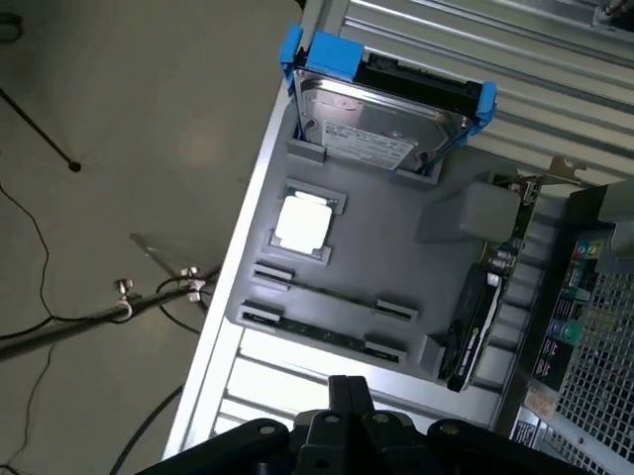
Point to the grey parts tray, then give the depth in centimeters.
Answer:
(397, 256), 34.6 centimeters

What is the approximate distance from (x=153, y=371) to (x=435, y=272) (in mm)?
1131

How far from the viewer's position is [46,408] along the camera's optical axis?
1226 millimetres

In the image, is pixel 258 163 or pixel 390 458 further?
pixel 258 163

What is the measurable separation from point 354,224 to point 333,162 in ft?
0.191

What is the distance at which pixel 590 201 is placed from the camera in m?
0.310

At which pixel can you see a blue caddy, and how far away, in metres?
[380,120], 0.225 metres

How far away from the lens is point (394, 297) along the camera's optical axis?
345 millimetres

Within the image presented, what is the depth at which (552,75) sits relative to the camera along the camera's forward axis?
13.96 inches

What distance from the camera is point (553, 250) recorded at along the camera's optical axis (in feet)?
1.131

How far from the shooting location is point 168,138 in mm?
1222

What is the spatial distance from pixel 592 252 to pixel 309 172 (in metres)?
0.242

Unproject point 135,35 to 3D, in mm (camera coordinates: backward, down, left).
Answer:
(-1233, -663, 579)

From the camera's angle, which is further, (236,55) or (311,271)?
(236,55)

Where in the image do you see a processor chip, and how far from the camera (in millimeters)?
(303, 220), 335 millimeters

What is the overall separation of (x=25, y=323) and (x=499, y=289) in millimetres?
1429

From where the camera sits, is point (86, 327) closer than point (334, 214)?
No

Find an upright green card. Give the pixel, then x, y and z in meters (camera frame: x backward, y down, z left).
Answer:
(473, 322), at (-0.271, 0.056, -0.110)

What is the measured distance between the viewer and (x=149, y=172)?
122.0 centimetres

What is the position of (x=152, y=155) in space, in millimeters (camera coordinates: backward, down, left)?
(-1222, -272, 517)

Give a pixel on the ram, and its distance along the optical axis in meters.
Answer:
(319, 334), 0.332 meters

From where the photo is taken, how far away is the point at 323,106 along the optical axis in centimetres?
23.0
